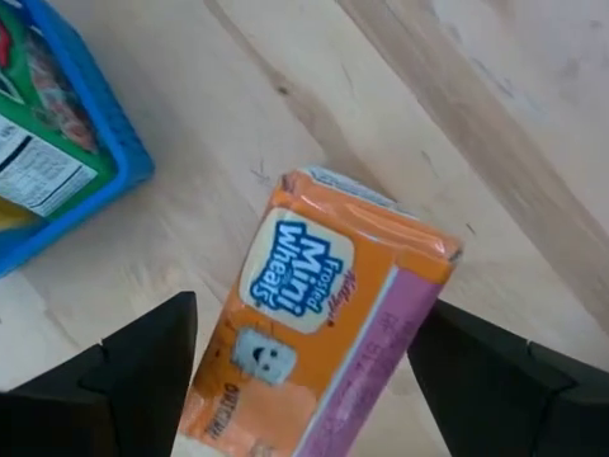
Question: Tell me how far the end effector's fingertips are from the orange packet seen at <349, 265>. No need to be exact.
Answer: 0.03 m

